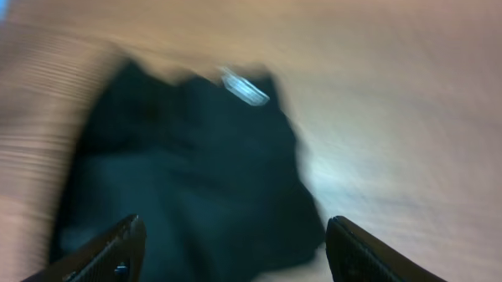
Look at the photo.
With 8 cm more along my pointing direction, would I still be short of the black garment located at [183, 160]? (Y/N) Y
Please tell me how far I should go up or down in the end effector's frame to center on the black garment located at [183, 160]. Down 7.2 cm
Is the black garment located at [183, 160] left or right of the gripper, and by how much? Left 5.3 cm
